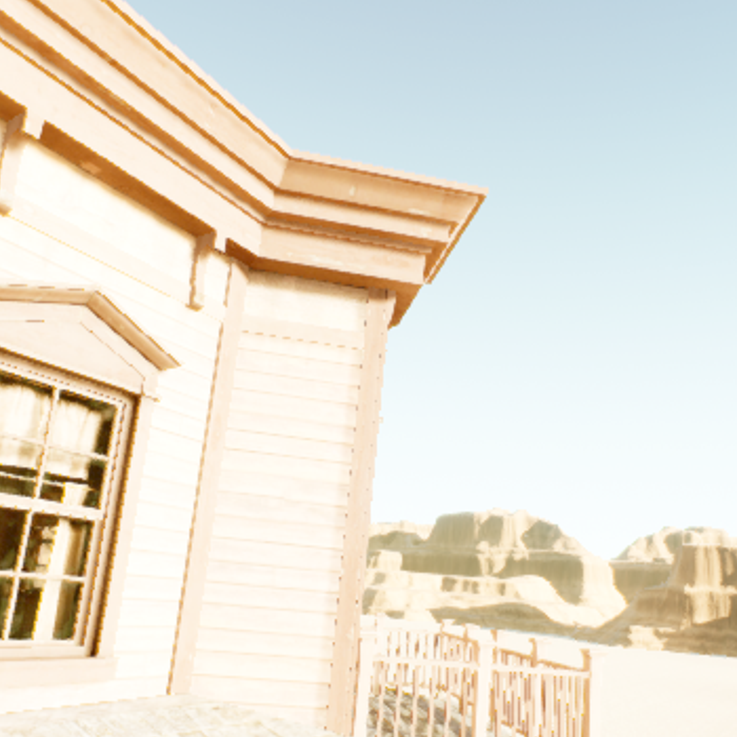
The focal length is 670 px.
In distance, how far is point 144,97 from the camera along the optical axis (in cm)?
443

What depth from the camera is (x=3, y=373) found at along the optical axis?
4.00 meters

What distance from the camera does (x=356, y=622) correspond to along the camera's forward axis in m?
4.79

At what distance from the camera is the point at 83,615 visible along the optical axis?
160 inches

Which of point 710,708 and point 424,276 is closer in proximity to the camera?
point 424,276

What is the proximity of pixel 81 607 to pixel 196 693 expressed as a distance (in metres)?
1.07

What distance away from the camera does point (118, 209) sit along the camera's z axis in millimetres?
4596

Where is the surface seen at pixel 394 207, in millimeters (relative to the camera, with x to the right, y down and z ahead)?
(204, -1213, 5418)

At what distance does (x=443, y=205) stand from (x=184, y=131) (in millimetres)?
1981

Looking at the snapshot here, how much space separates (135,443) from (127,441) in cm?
8

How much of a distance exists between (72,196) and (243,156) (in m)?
1.23

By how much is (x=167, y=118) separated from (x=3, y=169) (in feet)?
3.57

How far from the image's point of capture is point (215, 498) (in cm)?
489

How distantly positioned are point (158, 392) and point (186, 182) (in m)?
1.46

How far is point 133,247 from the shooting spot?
4.65m

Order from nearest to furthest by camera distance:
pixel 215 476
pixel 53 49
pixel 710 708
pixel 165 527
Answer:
pixel 53 49, pixel 165 527, pixel 215 476, pixel 710 708

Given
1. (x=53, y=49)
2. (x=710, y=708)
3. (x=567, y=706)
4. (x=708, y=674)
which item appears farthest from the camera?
(x=708, y=674)

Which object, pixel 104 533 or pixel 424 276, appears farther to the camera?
pixel 424 276

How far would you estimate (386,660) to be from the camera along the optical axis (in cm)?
485

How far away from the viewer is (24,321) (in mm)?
3940

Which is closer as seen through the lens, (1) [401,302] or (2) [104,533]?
(2) [104,533]

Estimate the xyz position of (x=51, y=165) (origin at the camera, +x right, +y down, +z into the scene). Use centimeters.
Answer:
(-191, -119, 425)

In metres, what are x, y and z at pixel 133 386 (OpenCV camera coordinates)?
(-1.55, 0.14, 4.48)
